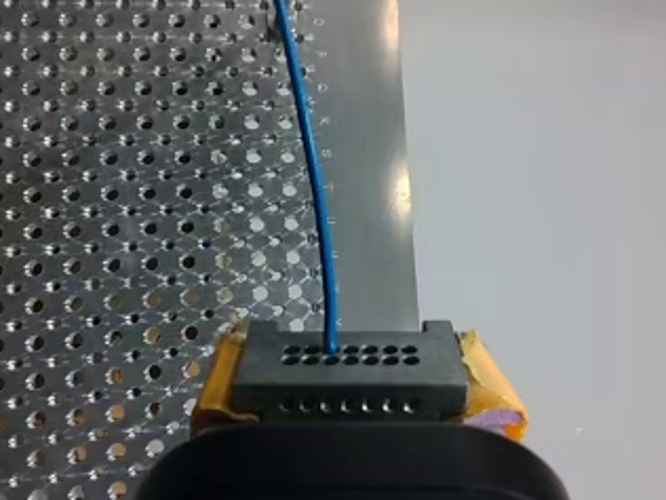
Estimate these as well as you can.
What's the depth of the black multi-hole connector @ 353,385 in this frame?
Options: 107 mm | 59 mm
107 mm

Point 74,450 or point 412,176: which one is nearer the camera?
Options: point 74,450 | point 412,176
point 74,450

Give me the depth of point 559,302.
Options: 404 mm | 581 mm
404 mm

Find the depth of point 395,182.
Options: 249 mm | 380 mm
380 mm

Tell me how far into the scene point 570,142 sits, measured from the camera.
Options: 295 mm | 415 mm
415 mm

From where this photo was taken, how far away is point 258,41?
Options: 380 mm | 202 mm
380 mm

Give me the direct distance from the black multi-hole connector @ 353,385 to point 570,142.
Options: 228 mm | 356 mm
356 mm

Quick one: depth of point 471,268?
Options: 231 mm | 394 mm
394 mm

